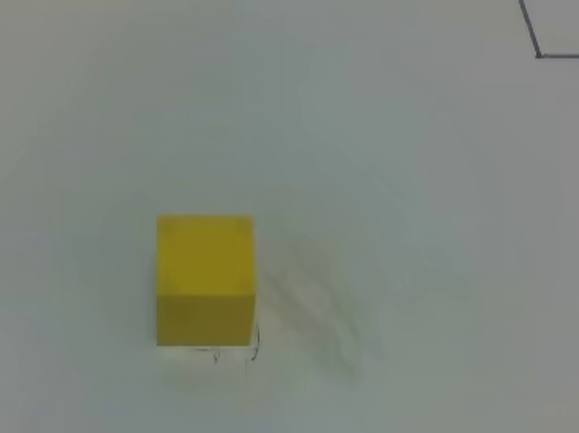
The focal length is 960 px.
I'm about to grab the yellow cube @ (204, 278). How wide is it, in millimeters? 39 millimeters
What is the real-world size of the yellow cube @ (204, 278) at its longest, in millimeters? 55 millimeters
Estimate depth: the yellow cube @ (204, 278). (Unit: millimeters) 374 millimeters
